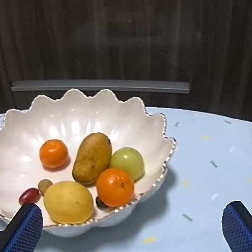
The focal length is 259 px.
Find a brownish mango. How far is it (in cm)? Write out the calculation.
Pixel: (91, 158)
Endpoints: (76, 154), (109, 164)
Apparent span = sqrt((109 - 76)^2 + (164 - 154)^2) = 34 px
True span ≈ 4.7 cm
Depth = focal length * true span / apparent span = 259 * 4.7 / 34 = 35.8 cm
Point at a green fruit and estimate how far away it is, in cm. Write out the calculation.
Pixel: (127, 162)
Endpoints: (113, 152), (145, 171)
Apparent span = sqrt((145 - 113)^2 + (171 - 152)^2) = 37 px
True span ≈ 5.0 cm
Depth = focal length * true span / apparent span = 259 * 5.0 / 37 = 35.0 cm
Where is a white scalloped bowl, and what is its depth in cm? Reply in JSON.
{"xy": [11, 146], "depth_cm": 38.8}
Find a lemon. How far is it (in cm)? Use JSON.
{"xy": [68, 202], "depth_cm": 27.6}
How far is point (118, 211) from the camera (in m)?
0.248
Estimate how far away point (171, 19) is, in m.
0.637
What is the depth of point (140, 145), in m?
0.404
